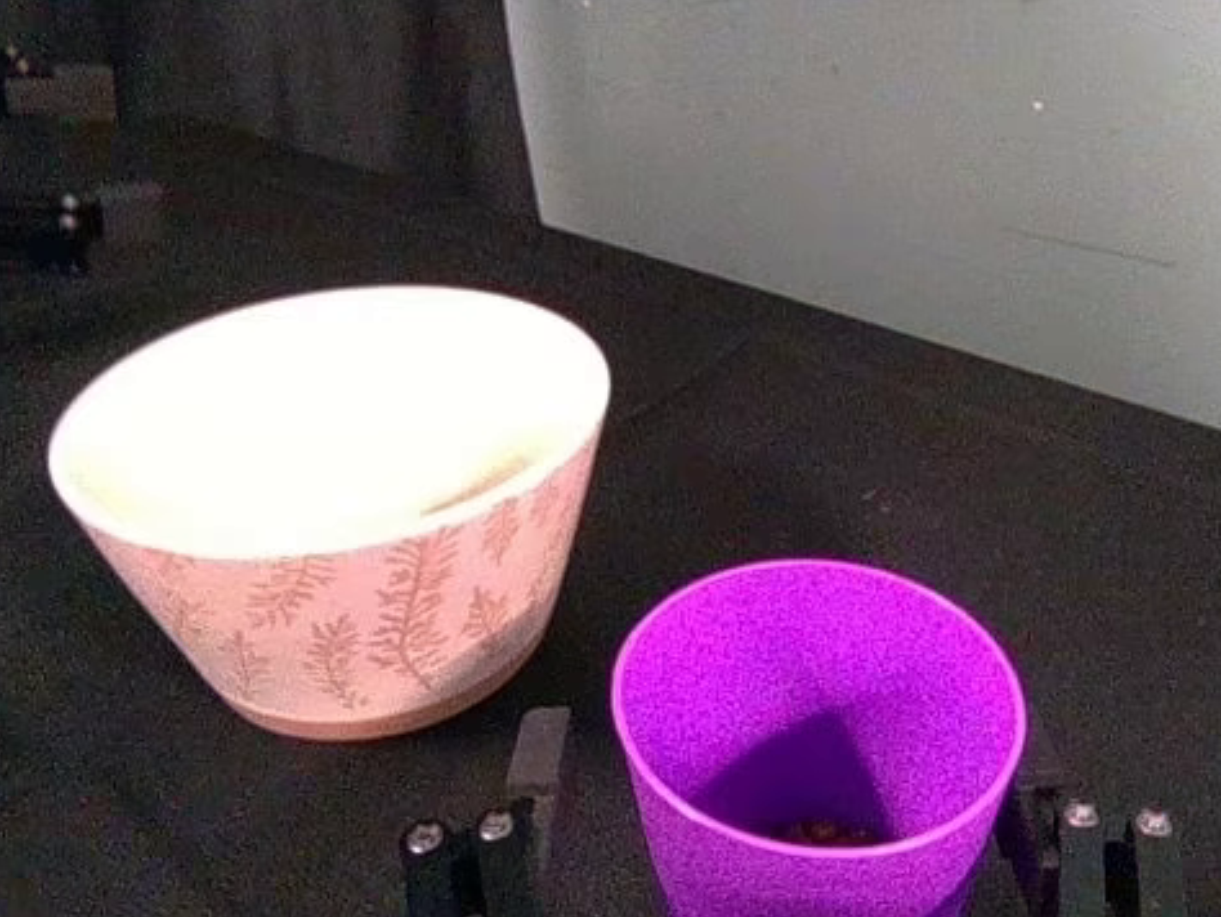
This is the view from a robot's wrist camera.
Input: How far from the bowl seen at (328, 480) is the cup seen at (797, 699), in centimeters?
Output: 20.4 centimeters
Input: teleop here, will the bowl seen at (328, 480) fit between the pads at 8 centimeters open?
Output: no
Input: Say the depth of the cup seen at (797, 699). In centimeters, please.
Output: 16.3 centimeters
